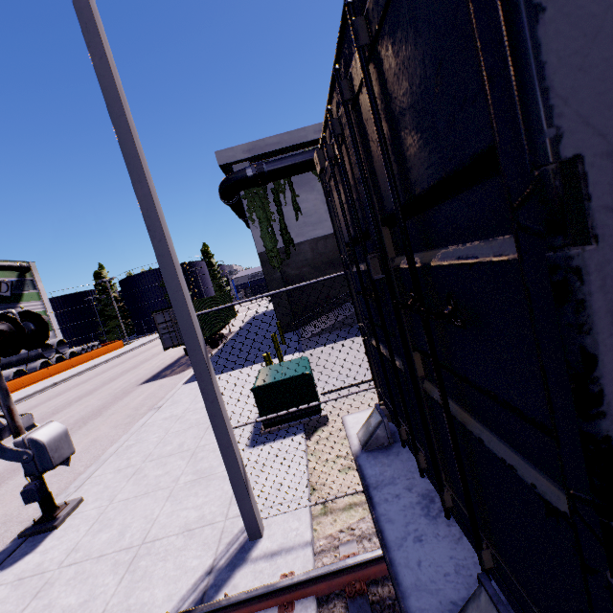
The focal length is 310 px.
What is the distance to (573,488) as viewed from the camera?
74cm

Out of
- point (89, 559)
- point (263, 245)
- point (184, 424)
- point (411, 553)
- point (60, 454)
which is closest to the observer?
point (411, 553)

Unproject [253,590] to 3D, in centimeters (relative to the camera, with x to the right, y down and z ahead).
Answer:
(-54, 289, 312)

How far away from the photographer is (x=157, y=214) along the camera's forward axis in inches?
137

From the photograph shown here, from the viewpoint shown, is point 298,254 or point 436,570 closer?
point 436,570

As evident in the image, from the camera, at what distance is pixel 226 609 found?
3.09 m

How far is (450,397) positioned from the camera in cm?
146

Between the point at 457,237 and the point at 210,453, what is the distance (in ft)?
22.6

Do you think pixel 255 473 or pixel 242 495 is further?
pixel 255 473

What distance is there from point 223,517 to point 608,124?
18.1 ft

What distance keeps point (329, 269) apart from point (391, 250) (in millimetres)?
16773

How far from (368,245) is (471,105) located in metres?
1.45

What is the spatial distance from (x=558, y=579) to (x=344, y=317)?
46.6 feet

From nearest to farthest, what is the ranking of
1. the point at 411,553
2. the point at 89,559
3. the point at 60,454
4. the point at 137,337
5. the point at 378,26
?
1. the point at 378,26
2. the point at 411,553
3. the point at 89,559
4. the point at 60,454
5. the point at 137,337

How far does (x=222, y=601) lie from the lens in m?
3.10

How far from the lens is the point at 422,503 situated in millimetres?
1979

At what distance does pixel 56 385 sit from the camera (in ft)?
81.8

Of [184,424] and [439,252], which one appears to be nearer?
[439,252]

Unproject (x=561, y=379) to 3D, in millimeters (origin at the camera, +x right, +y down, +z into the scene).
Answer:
(569, 163, 683)

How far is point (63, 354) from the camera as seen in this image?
1425 inches

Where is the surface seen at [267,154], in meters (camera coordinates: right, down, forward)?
(-2.14, -8.39, 16.94)

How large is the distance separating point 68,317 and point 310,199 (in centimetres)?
6689

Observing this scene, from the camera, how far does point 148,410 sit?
11562 millimetres
